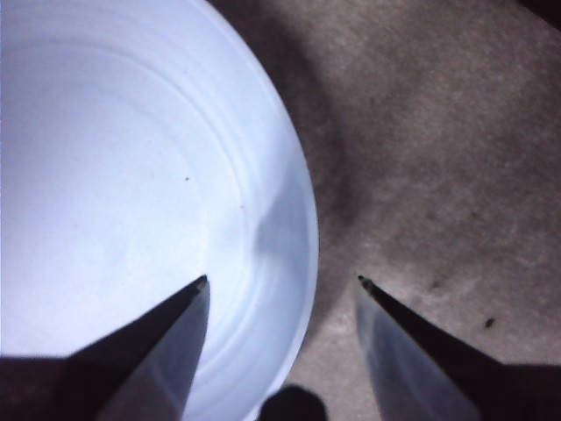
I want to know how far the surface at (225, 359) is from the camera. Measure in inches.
about 6.3 inches
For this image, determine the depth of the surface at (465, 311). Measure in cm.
about 15.0 centimeters
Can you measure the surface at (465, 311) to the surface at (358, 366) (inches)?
about 1.9 inches
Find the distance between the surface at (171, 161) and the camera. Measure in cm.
about 15.0 centimeters
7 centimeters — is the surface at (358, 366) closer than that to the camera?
no
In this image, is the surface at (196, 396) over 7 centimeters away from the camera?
yes
